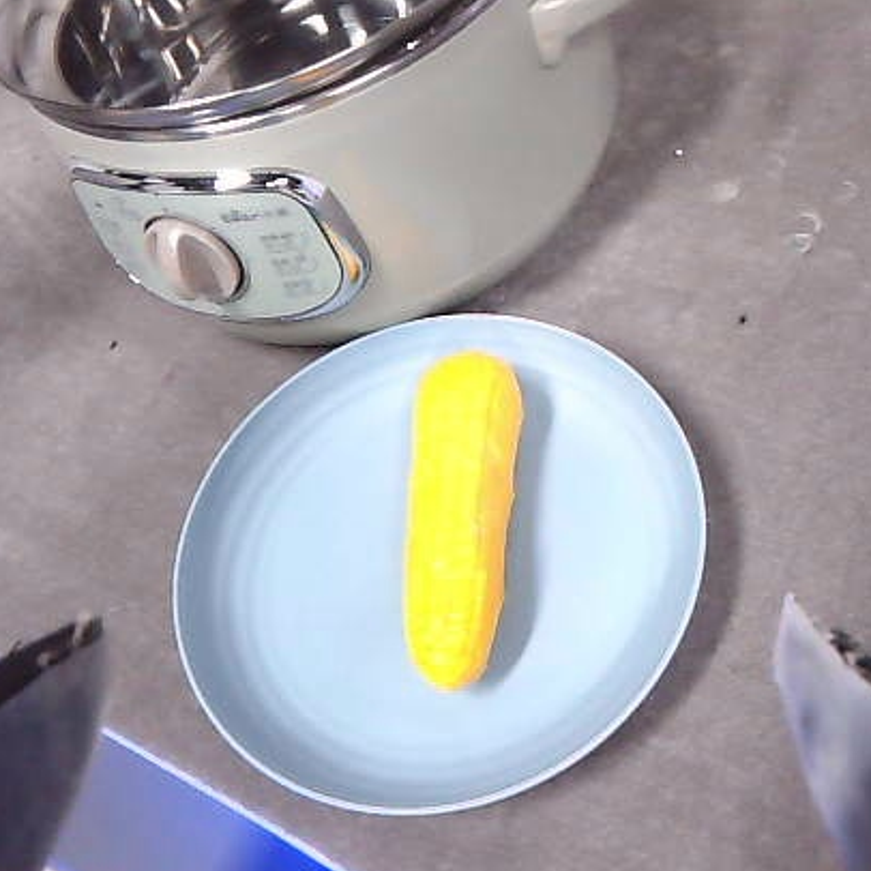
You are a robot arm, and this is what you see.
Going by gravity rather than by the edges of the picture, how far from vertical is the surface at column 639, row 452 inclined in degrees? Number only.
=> 63
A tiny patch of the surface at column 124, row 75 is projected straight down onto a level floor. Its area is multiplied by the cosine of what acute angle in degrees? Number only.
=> 79
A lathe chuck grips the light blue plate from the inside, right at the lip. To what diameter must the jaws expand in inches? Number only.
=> 7.6
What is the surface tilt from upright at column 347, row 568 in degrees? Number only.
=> 90
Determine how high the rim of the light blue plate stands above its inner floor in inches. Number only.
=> 0.7
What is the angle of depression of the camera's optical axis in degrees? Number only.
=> 54
